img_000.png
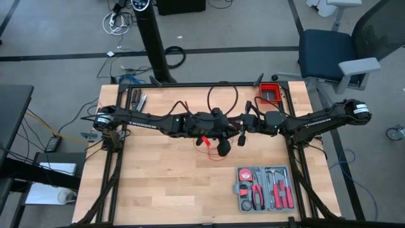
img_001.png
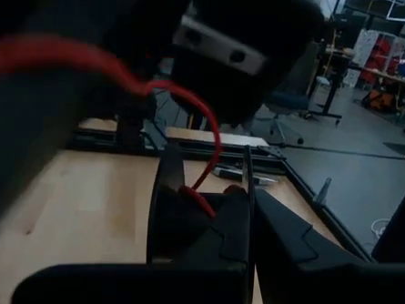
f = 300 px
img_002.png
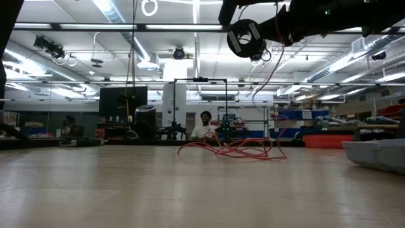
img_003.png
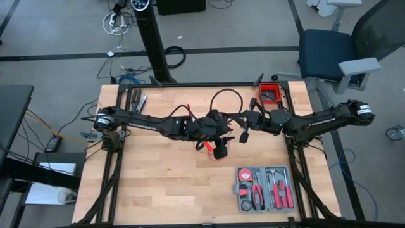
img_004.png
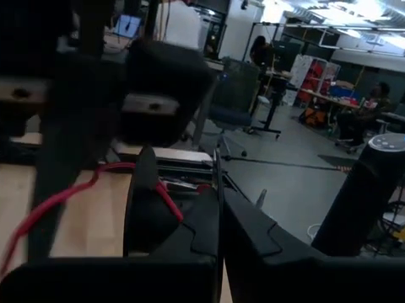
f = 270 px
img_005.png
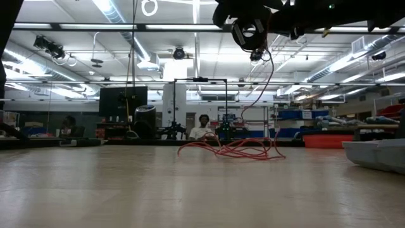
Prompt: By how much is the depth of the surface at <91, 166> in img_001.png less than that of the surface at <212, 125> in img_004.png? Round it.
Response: 307 cm

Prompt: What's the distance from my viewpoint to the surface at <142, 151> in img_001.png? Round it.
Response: 64 cm

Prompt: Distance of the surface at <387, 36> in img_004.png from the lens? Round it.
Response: 478 cm

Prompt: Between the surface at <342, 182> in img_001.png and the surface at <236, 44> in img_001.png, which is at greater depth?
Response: the surface at <342, 182> in img_001.png

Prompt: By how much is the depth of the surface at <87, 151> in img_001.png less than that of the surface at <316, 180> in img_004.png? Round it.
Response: 264 cm

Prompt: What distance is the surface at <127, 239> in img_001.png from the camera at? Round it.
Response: 42 cm

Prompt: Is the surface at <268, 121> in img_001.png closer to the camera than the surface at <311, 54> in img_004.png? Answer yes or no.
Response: yes

